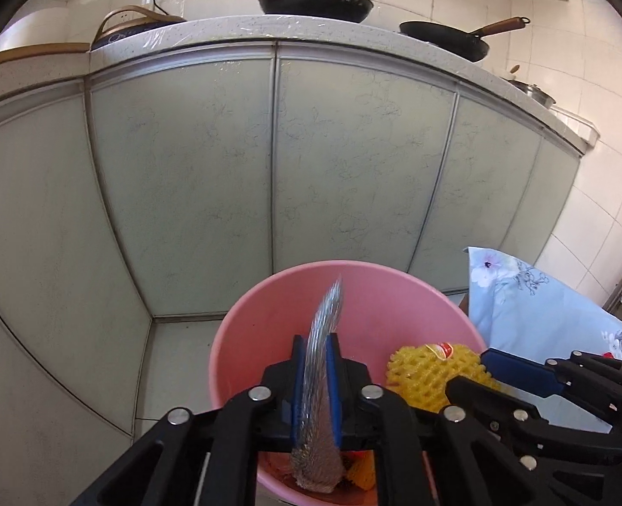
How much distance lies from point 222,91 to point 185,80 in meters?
0.07

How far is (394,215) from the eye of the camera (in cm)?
62.6

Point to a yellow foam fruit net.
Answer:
(422, 371)

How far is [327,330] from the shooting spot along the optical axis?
0.412 ft

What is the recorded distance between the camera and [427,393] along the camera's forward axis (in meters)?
0.11

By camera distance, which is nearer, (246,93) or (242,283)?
(246,93)

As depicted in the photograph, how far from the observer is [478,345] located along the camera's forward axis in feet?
0.60

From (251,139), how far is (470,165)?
52.8 centimetres

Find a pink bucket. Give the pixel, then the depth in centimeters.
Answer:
[319, 269], 25.5 centimeters

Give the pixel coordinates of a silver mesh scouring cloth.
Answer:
(324, 320)

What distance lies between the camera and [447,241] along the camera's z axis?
0.71 metres

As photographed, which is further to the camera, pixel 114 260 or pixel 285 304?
pixel 114 260

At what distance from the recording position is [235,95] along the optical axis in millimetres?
402

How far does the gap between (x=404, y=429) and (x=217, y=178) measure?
20.52 inches

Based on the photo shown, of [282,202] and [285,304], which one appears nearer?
[285,304]

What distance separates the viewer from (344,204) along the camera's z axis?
0.58m

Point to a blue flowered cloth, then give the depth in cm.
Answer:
[534,302], 24.3 cm

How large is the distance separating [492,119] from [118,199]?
2.921 ft

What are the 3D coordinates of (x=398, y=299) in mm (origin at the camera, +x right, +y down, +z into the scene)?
(90, 47, 258)

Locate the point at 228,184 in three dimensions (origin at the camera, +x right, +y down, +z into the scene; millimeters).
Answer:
(-166, -138, 505)

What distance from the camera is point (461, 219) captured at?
67.1 centimetres
